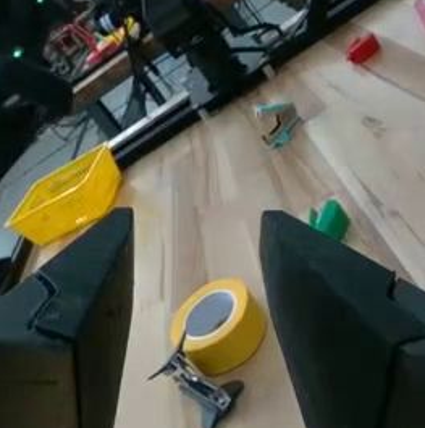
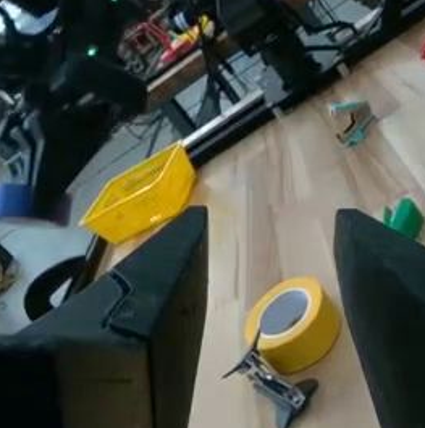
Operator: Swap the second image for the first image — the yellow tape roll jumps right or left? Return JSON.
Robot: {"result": "left"}
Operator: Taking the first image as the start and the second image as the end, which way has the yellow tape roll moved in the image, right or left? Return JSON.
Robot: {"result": "right"}
